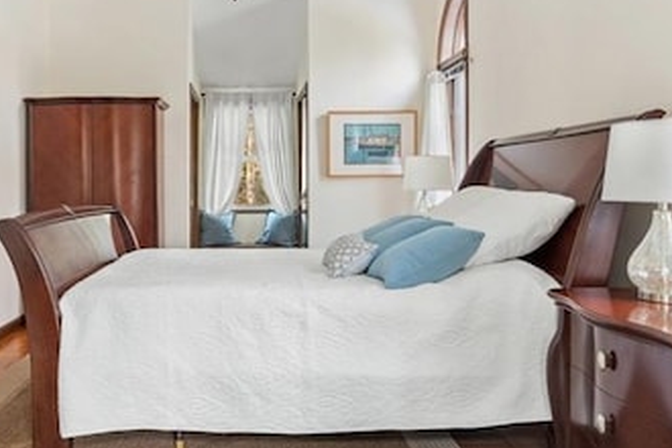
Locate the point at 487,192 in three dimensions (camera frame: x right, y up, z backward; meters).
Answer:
(0.71, 0.16, -3.26)

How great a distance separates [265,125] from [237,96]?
1.62 ft

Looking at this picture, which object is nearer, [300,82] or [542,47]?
[542,47]

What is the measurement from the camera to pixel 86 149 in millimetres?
4765

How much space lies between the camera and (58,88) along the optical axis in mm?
5260

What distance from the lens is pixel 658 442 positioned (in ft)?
5.74

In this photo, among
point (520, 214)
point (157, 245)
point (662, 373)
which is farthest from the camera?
point (157, 245)

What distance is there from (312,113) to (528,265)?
3347mm

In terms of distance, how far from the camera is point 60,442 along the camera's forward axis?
7.41 feet

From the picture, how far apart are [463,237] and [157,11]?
13.0ft

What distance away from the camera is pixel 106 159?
15.6 ft

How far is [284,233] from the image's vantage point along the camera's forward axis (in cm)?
714

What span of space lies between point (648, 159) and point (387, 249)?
105cm

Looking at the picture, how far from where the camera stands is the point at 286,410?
7.76ft

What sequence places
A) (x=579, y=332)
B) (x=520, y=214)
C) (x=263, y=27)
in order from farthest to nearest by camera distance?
(x=263, y=27) → (x=520, y=214) → (x=579, y=332)

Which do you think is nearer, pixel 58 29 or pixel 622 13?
pixel 622 13

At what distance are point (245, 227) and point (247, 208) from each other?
28 cm

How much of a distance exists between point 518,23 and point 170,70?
2.89m

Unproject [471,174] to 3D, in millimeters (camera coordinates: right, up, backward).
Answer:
(758, 294, -3883)

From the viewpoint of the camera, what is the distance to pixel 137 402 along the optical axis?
2.29m

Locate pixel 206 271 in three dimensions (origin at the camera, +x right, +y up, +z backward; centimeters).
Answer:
(-57, -21, -276)

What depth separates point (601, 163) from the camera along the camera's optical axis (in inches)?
99.0

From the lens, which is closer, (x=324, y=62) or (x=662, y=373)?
(x=662, y=373)
